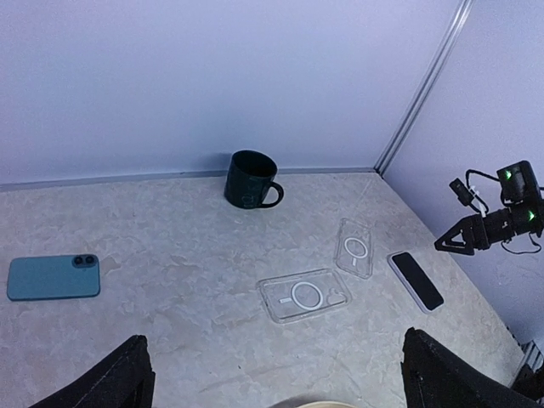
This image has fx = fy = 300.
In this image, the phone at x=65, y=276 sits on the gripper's left.
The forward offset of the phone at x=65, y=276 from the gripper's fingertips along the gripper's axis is 20.6 cm.
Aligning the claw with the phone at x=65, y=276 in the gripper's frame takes 29.4 cm left and 15.7 cm down.
